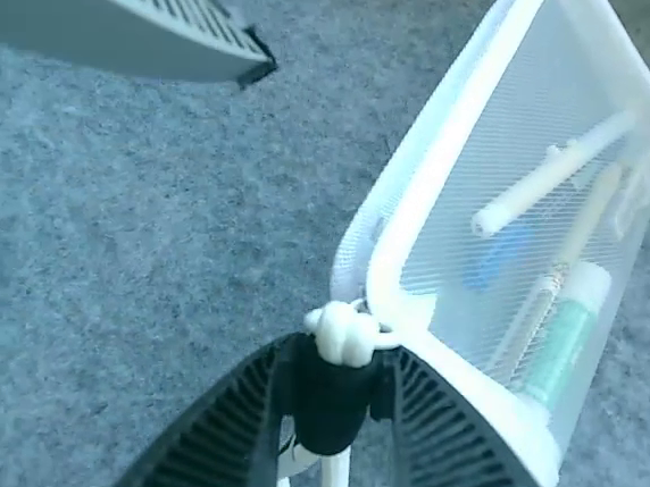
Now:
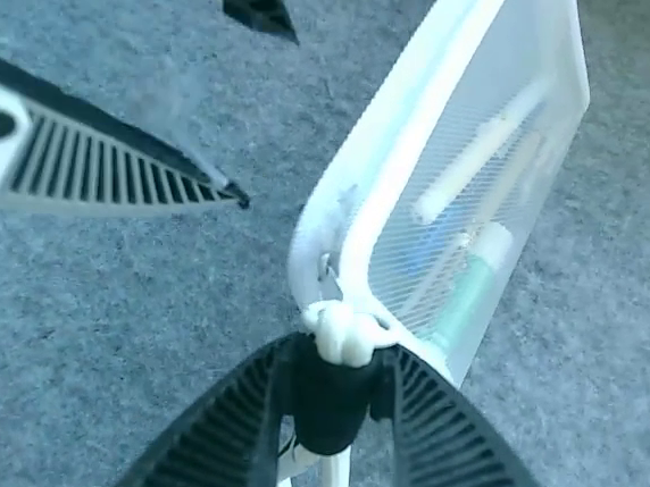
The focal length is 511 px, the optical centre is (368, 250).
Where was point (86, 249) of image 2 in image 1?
[141, 318]
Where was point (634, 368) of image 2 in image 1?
out of view
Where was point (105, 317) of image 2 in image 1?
[157, 392]
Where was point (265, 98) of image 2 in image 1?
[323, 156]
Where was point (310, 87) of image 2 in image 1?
[370, 144]
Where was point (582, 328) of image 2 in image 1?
out of view
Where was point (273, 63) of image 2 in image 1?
[331, 120]
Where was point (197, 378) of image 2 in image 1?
hidden
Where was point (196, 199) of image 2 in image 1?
moved
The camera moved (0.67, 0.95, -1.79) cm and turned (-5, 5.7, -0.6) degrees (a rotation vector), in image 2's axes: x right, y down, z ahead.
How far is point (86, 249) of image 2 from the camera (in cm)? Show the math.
Match in image 1: (141, 318)
Lens distortion: small
Without the rotation = (141, 318) rotated by (5, -5.7, 0.6) degrees = (79, 273)
Shift in y = 273 − 249 = 24 px
Pixels from centre = 273 − 250 = 23 px
Depth = (focal length × move down − pixels from centre × move ahead) ÷ shift = (511 × 0.95 − 23 × (-1.79)) ÷ 24 = (485.45 − (-41.17)) ÷ 24 = 526.62 ÷ 24 = 21.9 cm
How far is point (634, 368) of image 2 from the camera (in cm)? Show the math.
Match in image 1: out of view, so can't triangulate
Depth by eye ≈ 25.9 cm
